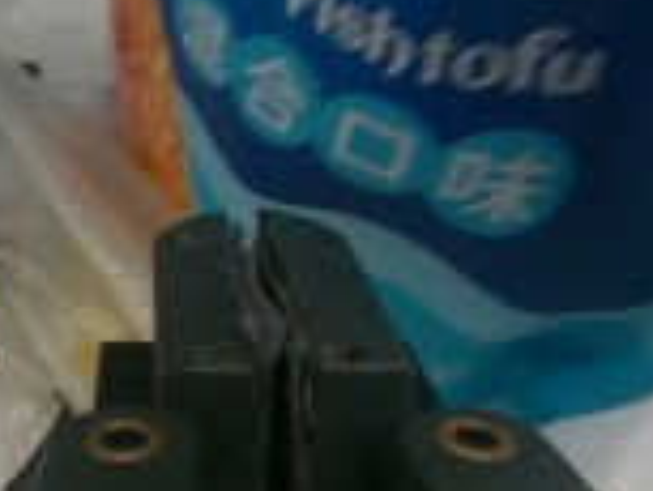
Q1. Tell me: point (548, 382) or point (189, 476), which is nearer the camera? Format: JSON
A1. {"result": "point (189, 476)"}

Q2. At what distance from the camera does point (309, 96) appear? Use centimetres. Format: JSON
A2. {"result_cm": 12}

Q3. Is a blue pouch in the frame? Format: JSON
A3. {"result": true}

